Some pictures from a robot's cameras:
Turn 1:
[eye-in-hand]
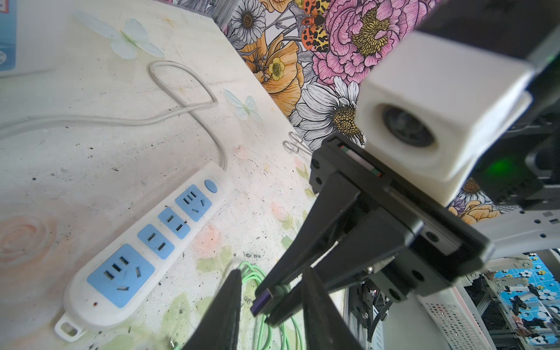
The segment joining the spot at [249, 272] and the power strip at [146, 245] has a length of 14.1 cm.
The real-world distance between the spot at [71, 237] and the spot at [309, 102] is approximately 63.3 cm.
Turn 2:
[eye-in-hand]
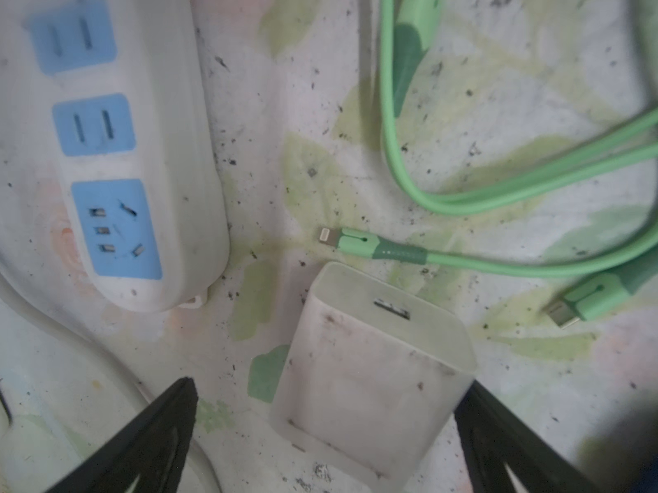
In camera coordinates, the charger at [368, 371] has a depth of 8.5 cm.
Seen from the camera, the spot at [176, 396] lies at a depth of 8.6 cm.
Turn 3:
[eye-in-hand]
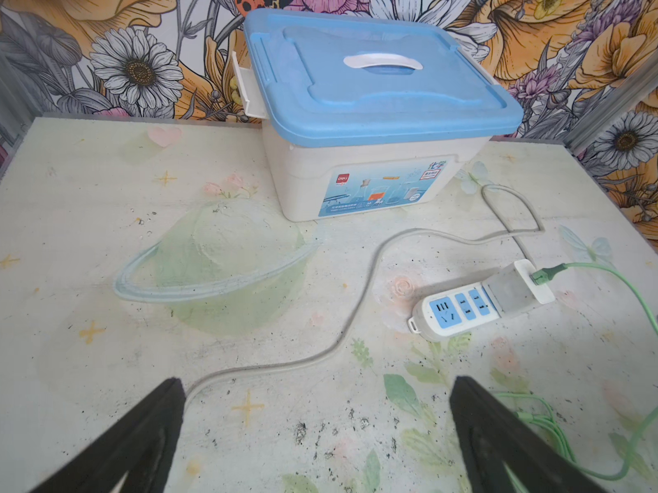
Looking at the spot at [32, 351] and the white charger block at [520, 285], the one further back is the white charger block at [520, 285].
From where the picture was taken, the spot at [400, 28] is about 42.9 cm away.
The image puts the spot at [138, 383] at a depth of 27.8 cm.
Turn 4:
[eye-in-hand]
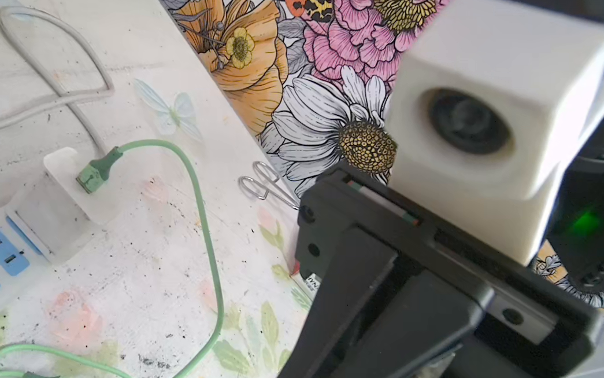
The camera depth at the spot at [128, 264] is 33.9 cm.
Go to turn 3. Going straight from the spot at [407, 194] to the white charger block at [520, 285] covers 19.0 cm.
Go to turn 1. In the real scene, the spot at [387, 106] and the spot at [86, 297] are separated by 22.5 cm, point to point.
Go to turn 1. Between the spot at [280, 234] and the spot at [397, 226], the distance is 26.9 cm.
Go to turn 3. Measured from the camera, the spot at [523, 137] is 75.3 cm away.
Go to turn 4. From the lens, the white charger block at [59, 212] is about 23.9 cm away.
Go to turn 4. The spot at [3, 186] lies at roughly 28.1 cm from the camera.
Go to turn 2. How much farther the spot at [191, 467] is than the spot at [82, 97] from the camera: 8.8 cm.
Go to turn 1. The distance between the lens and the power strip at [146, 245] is 18.3 cm.
